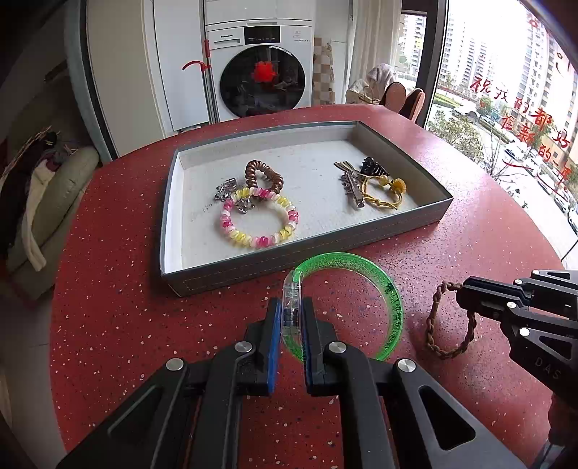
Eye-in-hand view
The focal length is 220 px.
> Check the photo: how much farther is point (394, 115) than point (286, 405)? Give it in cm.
34.7 cm.
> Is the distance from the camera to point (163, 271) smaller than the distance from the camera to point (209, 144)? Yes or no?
Yes.
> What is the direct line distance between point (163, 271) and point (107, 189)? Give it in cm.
28.0 cm.
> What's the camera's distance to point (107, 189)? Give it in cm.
27.1 cm.
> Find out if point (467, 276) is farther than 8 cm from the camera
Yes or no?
Yes.
